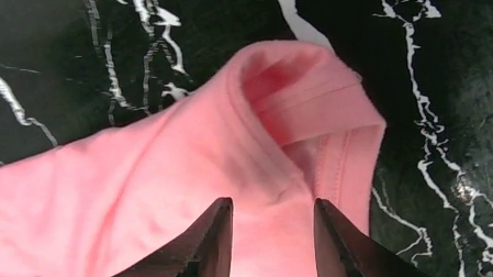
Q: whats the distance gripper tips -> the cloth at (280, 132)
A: 3 centimeters
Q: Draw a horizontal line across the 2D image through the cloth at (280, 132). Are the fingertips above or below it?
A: below
